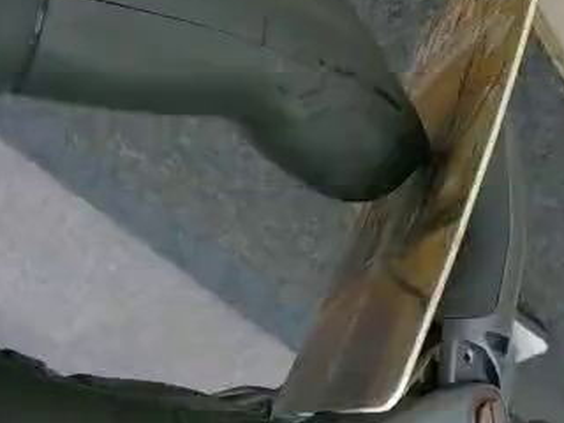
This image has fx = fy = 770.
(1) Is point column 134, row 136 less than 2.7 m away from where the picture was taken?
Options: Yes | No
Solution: Yes
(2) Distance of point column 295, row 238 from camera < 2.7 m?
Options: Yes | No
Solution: Yes
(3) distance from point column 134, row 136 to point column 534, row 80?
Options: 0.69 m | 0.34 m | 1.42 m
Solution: 0.69 m
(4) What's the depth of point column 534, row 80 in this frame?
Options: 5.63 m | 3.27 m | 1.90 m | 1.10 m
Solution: 1.10 m
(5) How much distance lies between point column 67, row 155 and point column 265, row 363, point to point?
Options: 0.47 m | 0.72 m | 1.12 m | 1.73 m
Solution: 0.72 m
